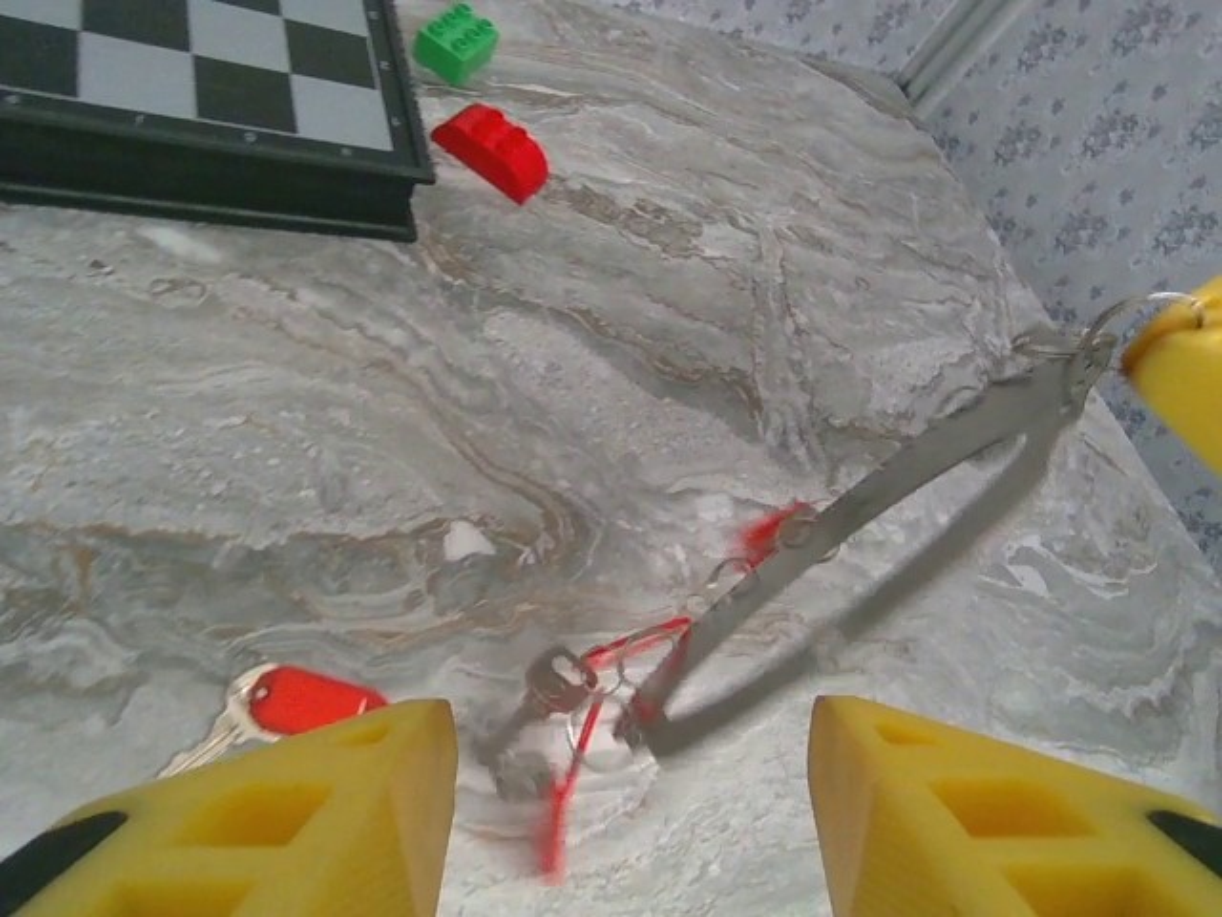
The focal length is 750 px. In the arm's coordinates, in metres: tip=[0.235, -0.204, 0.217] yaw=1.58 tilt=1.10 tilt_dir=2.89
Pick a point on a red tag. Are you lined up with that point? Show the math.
Red tag: pixel (294, 702)
Going straight down, the gripper lands at: (354, 876)
Offset right in the image ~ -0.031 m
Offset up in the image ~ 0.050 m
Image right, in the arm's axes = (cos(yaw), sin(yaw)) = (cos(1.58), sin(1.58)) = (-0.009, 1.000)
Image up, in the arm's axes = (-sin(yaw), cos(yaw)) = (-1.000, -0.009)
Move = offset right * image right + offset up * image up = -0.031 * (-0.009, 1.000) + 0.050 * (-1.000, -0.009) = (-0.050, -0.031) m
Target = tip + move = (0.235, -0.204) + (-0.050, -0.031) = (0.185, -0.235) m
Distance to move = sqrt((-0.050)**2 + (-0.031)**2) = 0.059 m
Lined up (within 0.02 m)? 0.059 >= 0.02, so no
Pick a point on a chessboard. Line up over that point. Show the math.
Chessboard: pixel (256, 113)
Going straight down, the gripper lands at: (354, 876)
Offset right in the image ~ -0.106 m
Offset up in the image ~ 0.282 m
Image right, in the arm's axes = (cos(yaw), sin(yaw)) = (cos(1.58), sin(1.58)) = (-0.009, 1.000)
Image up, in the arm's axes = (-sin(yaw), cos(yaw)) = (-1.000, -0.009)
Move = offset right * image right + offset up * image up = -0.106 * (-0.009, 1.000) + 0.282 * (-1.000, -0.009) = (-0.281, -0.109) m
Target = tip + move = (0.235, -0.204) + (-0.281, -0.109) = (-0.046, -0.313) m
Distance to move = sqrt((-0.281)**2 + (-0.109)**2) = 0.301 m
Lined up to begin with (within 0.02 m)? 0.301 >= 0.02, so no
